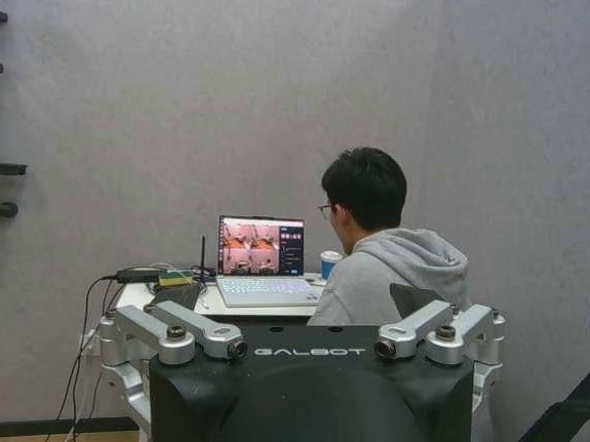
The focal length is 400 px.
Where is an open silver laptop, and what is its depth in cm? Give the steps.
Pixel: (262, 263)
Opposite edges: (218, 262), (303, 262)
Apparent size = 303 − 218 = 85 px
True size ≈ 34.1 cm
Distance = focal length × true size ÷ apparent size = 400 × 34.1 ÷ 85 = 160.5 cm
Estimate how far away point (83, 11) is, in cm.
154.4
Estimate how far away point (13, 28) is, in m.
1.50
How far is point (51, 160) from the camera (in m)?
1.58
